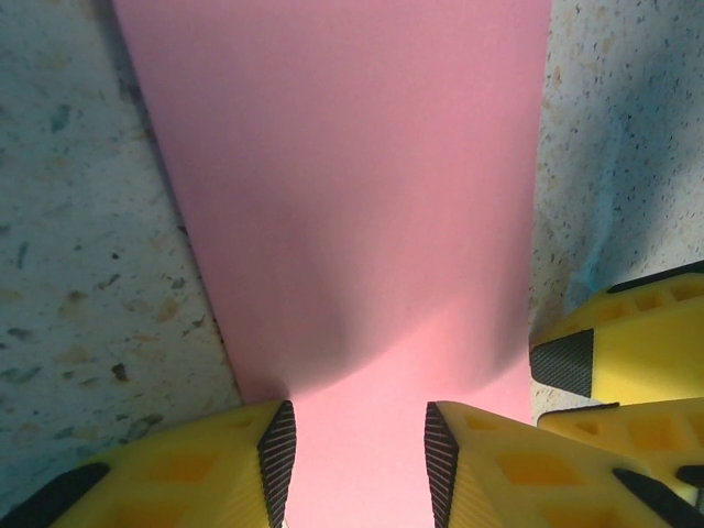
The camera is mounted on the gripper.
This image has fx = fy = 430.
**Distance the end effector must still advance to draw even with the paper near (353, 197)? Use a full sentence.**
The along-axis distance from the fingertips to the paper near (353, 197) works out to 15 millimetres.

